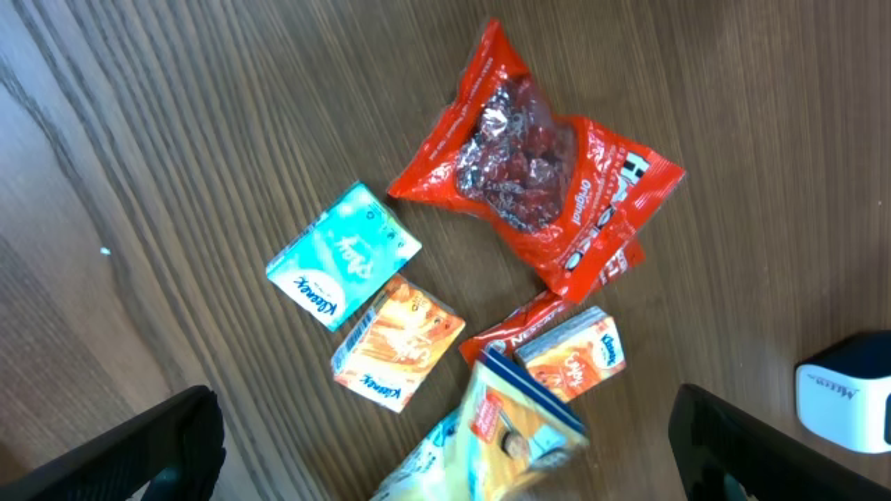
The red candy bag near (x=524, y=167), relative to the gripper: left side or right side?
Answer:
Right.
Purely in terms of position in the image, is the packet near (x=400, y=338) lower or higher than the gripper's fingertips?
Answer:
Higher.
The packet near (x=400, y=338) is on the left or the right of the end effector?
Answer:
Left.
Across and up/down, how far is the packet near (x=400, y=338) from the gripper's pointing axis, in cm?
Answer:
Left: 2.8 cm, then down: 9.7 cm.
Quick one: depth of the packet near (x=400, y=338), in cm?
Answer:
27.6 cm.
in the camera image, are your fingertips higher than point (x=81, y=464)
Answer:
Yes.
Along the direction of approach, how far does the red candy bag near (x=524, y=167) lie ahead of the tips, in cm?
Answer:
18.8 cm.
